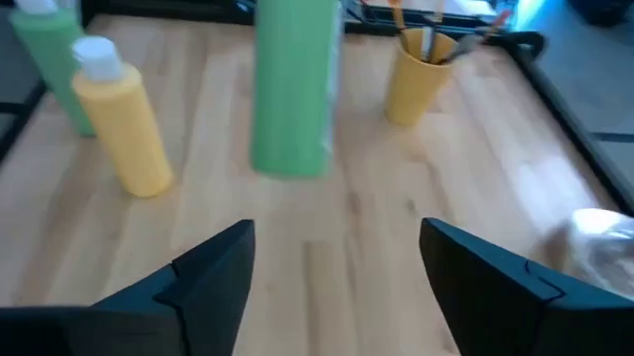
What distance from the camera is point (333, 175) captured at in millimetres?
409

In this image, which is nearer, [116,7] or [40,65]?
[40,65]

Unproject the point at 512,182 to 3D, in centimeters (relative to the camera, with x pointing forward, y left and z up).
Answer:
(44.0, -25.1, -0.5)

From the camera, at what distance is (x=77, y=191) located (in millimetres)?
350

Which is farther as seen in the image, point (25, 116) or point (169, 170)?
point (25, 116)

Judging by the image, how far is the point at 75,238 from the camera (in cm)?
32.0

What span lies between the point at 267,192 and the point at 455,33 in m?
0.49

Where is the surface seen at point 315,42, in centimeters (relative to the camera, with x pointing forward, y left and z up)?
(17.9, 0.1, 7.1)

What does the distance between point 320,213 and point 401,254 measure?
0.311ft

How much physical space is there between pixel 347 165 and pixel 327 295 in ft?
0.54

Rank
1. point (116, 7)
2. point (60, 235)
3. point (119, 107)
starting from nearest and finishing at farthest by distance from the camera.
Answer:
point (119, 107)
point (60, 235)
point (116, 7)

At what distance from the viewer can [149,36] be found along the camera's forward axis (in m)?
0.53

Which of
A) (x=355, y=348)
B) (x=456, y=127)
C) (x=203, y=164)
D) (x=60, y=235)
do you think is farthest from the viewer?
(x=456, y=127)

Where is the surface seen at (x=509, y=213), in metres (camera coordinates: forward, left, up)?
(0.408, -0.229, -0.043)

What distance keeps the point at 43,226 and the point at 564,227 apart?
540 mm

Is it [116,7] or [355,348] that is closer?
[355,348]

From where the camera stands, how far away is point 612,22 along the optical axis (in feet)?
9.07

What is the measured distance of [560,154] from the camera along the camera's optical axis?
48.4 centimetres

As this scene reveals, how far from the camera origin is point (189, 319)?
61mm

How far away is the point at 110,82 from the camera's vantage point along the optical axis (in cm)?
25.6

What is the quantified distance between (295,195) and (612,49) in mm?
3234

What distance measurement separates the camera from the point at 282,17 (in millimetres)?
175

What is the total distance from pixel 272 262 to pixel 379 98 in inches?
11.79
